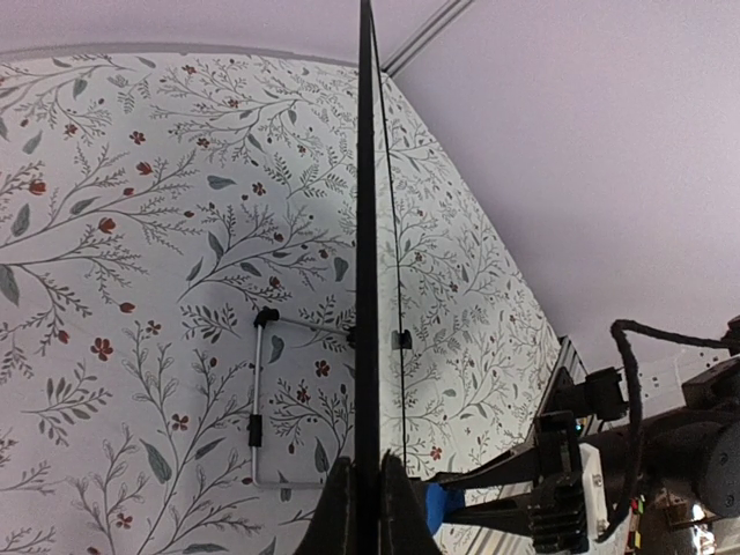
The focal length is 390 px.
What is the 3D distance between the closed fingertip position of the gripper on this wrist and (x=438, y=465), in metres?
0.354

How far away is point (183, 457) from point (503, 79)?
81.6 cm

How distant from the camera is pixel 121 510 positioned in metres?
0.197

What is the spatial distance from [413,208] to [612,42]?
51.3 centimetres

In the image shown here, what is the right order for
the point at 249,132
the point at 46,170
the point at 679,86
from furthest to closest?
the point at 679,86, the point at 249,132, the point at 46,170

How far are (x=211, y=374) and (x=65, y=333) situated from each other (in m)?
0.120

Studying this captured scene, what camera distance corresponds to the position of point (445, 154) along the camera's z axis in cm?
78.3

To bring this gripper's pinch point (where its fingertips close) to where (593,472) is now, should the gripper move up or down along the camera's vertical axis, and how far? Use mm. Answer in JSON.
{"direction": "down", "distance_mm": 48}

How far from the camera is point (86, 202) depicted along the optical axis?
272 millimetres

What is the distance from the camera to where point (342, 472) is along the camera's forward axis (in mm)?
82

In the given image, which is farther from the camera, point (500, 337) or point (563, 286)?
point (563, 286)

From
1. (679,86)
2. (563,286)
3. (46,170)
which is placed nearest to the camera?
(46,170)

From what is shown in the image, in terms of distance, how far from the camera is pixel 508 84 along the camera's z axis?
0.707 m

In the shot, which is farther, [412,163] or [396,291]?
[412,163]

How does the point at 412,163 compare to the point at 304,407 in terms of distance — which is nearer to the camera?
the point at 304,407

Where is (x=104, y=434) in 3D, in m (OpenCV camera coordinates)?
(-0.181, 0.112, 0.215)

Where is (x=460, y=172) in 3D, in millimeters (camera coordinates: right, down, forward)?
(206, -218, 829)

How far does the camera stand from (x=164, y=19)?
383mm

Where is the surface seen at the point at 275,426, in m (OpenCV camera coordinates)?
(-0.075, 0.128, 0.305)

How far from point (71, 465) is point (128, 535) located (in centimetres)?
6.1

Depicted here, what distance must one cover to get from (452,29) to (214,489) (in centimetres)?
89.4

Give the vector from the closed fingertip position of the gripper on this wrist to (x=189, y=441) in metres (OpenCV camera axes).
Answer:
(-0.132, 0.073, 0.160)

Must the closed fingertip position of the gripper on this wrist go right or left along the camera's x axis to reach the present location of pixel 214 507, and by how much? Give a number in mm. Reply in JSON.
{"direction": "left", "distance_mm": 112}

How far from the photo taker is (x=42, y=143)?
0.257 meters

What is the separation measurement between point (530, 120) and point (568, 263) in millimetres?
299

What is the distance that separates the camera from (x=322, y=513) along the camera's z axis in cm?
6.7

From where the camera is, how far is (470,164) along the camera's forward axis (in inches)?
31.94
